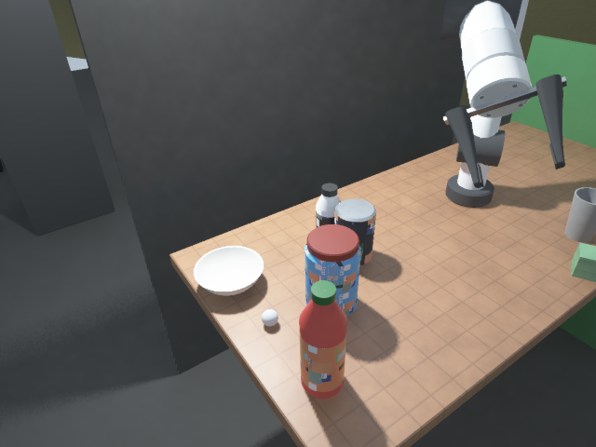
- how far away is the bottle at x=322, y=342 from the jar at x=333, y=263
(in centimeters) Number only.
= 14.2
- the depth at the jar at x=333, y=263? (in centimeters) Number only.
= 63.5
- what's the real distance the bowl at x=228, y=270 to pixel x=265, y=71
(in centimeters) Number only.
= 51.4
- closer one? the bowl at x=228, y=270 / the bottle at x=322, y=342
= bottle
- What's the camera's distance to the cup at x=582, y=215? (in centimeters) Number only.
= 82.6
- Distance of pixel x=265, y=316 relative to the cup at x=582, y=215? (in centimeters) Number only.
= 63.2
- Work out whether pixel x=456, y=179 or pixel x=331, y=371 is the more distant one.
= pixel x=456, y=179
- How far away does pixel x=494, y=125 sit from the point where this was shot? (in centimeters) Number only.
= 88.9
